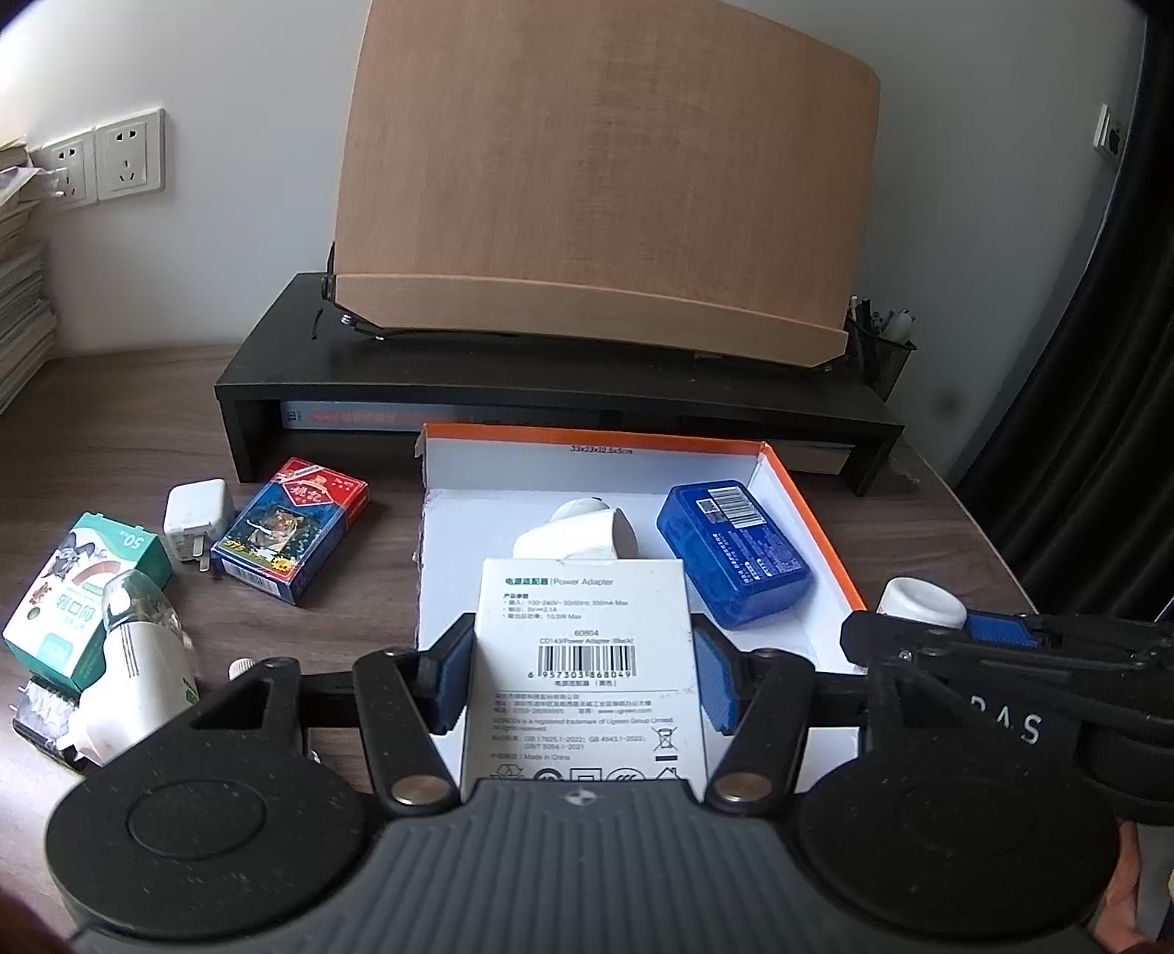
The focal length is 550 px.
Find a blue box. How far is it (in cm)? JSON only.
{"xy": [734, 562], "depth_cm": 29.2}
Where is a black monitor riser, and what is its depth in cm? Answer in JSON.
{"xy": [558, 412], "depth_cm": 33.8}
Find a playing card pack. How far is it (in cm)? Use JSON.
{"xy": [294, 536], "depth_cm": 27.1}
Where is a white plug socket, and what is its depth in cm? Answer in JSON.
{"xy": [580, 533], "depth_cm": 25.7}
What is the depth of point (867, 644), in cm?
15.2
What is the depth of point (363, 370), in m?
0.300
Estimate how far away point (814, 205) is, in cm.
34.8
